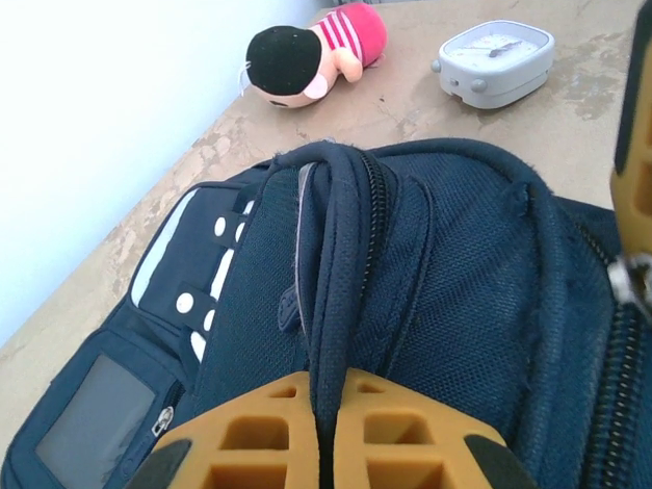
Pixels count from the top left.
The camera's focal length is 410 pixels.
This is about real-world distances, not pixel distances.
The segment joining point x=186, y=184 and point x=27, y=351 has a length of 256 millimetres.
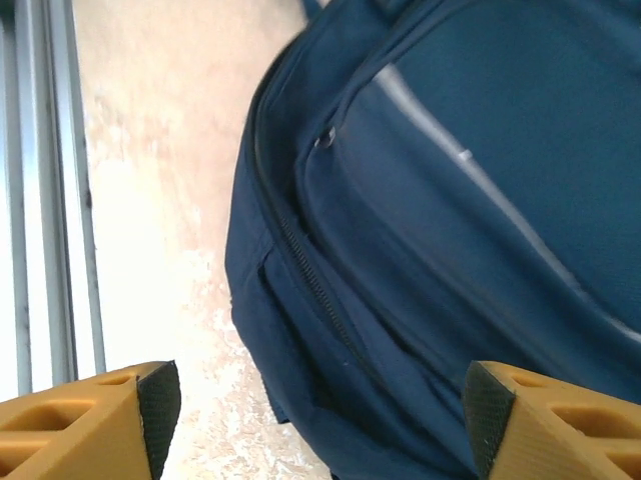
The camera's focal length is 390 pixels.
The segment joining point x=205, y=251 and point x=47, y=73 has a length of 164 millimetres.
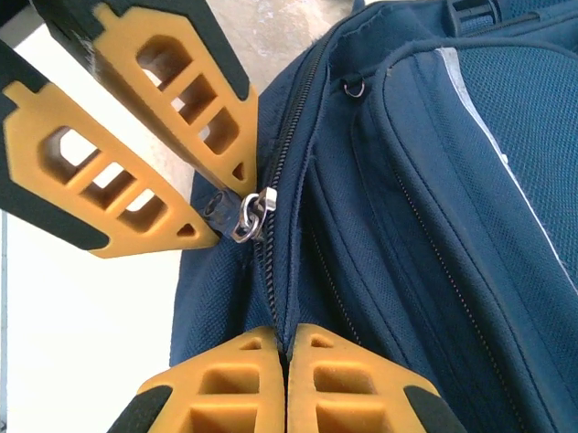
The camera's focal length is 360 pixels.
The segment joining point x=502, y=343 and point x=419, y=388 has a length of 68 millimetres.
